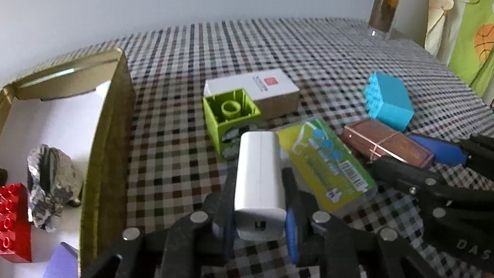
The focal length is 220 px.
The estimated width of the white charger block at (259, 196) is 2.0 cm.
